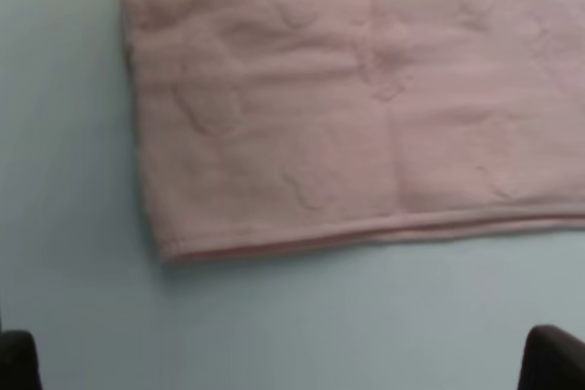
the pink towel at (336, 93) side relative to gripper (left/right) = right
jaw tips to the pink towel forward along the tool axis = 170 mm
